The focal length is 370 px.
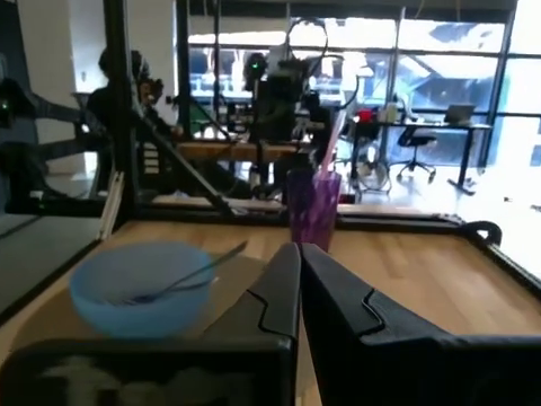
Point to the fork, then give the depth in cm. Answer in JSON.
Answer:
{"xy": [197, 272], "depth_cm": 47.5}

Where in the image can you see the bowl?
(111,305)

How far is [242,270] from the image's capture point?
0.605 m

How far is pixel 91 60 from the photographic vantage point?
153.57 inches

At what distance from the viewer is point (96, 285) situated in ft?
1.525

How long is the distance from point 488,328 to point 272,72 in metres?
0.483

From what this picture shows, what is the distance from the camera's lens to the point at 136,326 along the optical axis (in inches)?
15.33

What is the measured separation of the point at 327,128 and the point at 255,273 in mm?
261

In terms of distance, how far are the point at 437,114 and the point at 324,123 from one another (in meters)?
4.614

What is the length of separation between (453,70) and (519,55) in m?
0.741

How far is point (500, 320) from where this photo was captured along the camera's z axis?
488 mm

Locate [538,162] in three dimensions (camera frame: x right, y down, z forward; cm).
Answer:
(333.8, -49.9, 450.5)

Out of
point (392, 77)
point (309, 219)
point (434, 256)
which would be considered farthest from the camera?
point (392, 77)

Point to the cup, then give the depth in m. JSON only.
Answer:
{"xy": [313, 209], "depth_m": 0.578}

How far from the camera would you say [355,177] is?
13.359 feet

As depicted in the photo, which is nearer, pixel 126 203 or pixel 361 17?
pixel 126 203

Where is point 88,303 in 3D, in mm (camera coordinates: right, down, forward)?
(-190, 105, 381)

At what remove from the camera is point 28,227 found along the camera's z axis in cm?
295.7

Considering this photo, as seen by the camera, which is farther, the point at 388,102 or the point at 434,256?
the point at 388,102

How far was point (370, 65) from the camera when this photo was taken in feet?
15.088
